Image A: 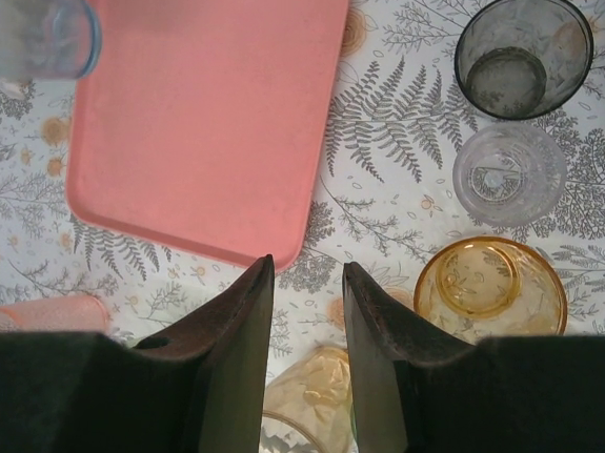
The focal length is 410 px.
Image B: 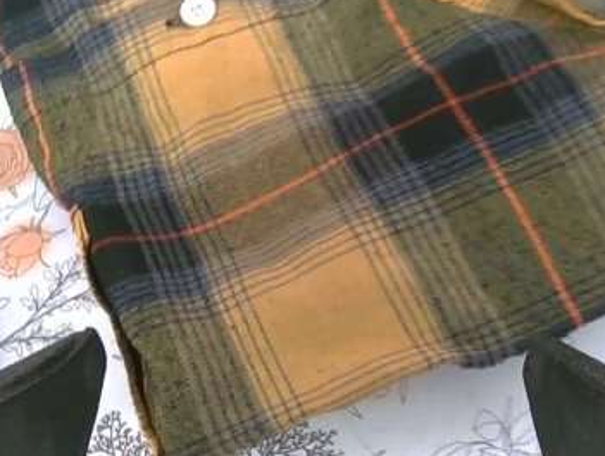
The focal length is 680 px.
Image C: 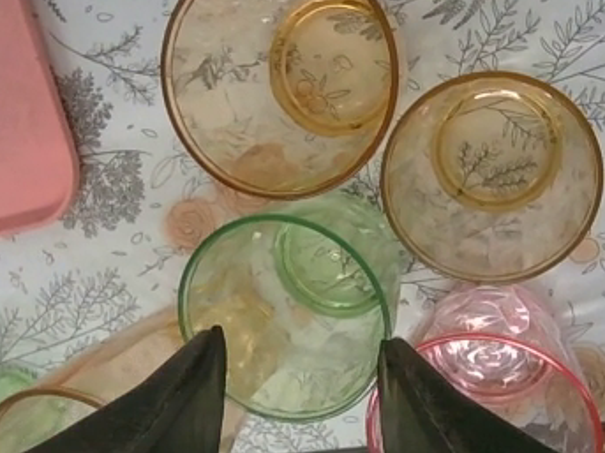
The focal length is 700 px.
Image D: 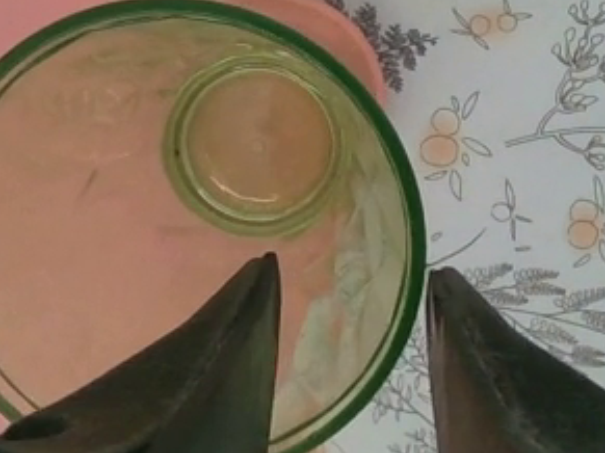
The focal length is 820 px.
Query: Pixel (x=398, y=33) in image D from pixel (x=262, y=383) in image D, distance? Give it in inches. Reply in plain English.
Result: Straight-line distance, pixel (x=398, y=33) in image D to pixel (x=262, y=383) in image D: 6.6 in.
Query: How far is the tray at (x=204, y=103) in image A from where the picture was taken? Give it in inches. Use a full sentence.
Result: The z-distance from the camera to the tray at (x=204, y=103) in image A is 15.2 in.
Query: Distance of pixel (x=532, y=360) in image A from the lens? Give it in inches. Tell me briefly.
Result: The depth of pixel (x=532, y=360) in image A is 1.3 in.
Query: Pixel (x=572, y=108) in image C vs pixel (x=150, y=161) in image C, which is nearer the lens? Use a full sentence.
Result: For pixel (x=572, y=108) in image C versus pixel (x=150, y=161) in image C, closer to the camera is pixel (x=572, y=108) in image C.
